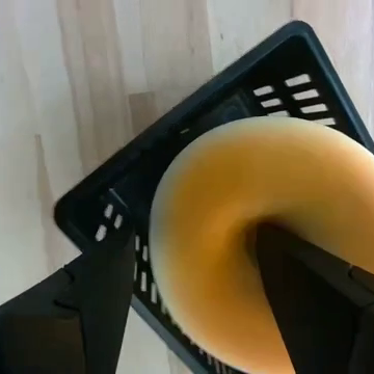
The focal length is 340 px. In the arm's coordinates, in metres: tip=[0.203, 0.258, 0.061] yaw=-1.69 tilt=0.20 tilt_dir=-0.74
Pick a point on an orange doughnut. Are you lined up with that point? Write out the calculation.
Orange doughnut: pixel (288, 177)
Where the gripper would land: (205, 241)
Offset right in the image ≈ 0.021 m
Offset up in the image ≈ 0.023 m
Image right, in the arm's axes = (cos(yaw), sin(yaw)) = (cos(-1.69), sin(-1.69)) = (-0.119, -0.993)
Image up, in the arm's axes = (-sin(yaw), cos(yaw)) = (0.993, -0.119)
Move = offset right × image right + offset up × image up = 0.021 × (-0.119, -0.993) + 0.023 × (0.993, -0.119) = (0.020, -0.024) m
Goal = tip + move = (0.203, 0.258) + (0.020, -0.024) = (0.223, 0.234) m
Length of the move = √(0.020² + (-0.024)²) = 0.031 m
Lined up (within 0.02 m)? 0.031 ≥ 0.02, so no
